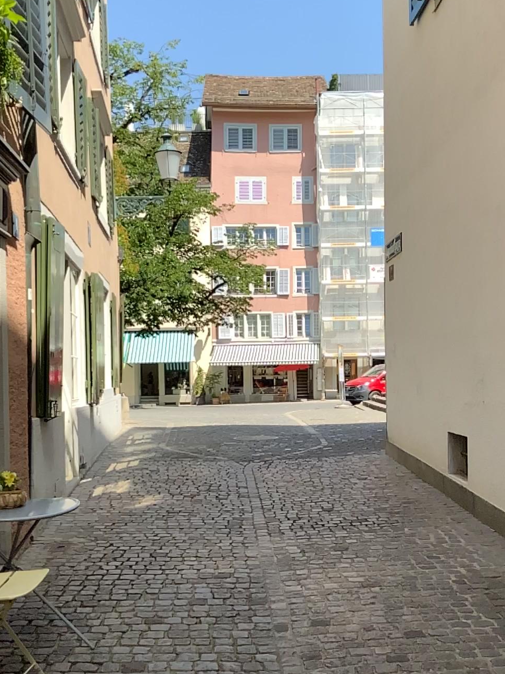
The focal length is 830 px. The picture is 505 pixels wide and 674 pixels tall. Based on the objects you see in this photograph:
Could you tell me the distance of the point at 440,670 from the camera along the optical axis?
344 centimetres

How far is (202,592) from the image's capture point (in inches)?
182

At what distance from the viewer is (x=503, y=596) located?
433 centimetres

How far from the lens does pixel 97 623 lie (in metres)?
4.08
